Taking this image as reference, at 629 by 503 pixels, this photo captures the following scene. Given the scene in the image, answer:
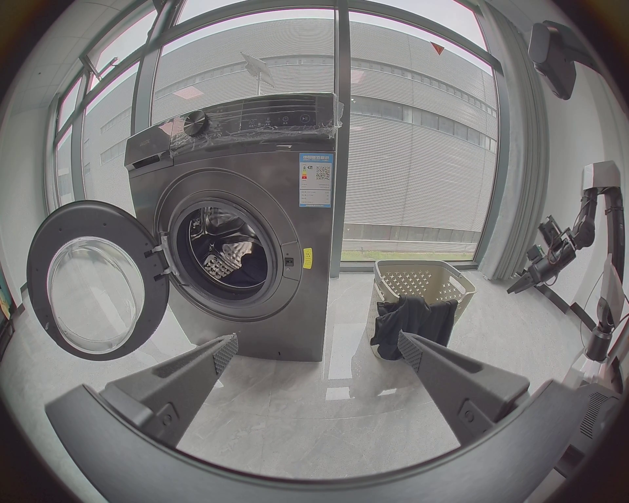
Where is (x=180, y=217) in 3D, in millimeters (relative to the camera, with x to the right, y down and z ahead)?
(-345, -87, 366)

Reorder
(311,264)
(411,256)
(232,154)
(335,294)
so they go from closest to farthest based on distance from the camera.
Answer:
(232,154)
(311,264)
(335,294)
(411,256)

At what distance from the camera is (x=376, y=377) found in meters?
0.539

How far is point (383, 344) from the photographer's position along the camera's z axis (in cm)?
45.5

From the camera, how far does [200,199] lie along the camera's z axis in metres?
0.350

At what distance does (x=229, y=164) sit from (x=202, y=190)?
3.79 inches

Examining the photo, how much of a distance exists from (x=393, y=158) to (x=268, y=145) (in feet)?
3.303

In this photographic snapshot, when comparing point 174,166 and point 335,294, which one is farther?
point 335,294

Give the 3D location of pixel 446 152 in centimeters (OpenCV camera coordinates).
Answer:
(97.5, -72.7, 94.3)

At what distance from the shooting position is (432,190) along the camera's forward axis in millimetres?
1064

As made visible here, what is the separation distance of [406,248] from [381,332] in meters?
1.003

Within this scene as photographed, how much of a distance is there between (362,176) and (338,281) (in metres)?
0.716

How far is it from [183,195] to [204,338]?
1.829 feet

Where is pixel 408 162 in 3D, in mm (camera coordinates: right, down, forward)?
(643, -605, 988)

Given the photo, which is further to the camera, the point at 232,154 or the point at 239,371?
the point at 239,371

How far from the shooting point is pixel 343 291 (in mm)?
1038

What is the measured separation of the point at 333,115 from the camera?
267 millimetres

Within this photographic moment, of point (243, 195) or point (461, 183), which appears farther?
point (461, 183)

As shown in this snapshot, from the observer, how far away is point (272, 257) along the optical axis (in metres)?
0.403

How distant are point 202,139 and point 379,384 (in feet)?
2.979

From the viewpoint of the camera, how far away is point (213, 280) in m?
0.524

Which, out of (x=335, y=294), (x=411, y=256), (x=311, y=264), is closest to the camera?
(x=311, y=264)

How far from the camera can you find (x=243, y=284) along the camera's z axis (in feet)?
1.865
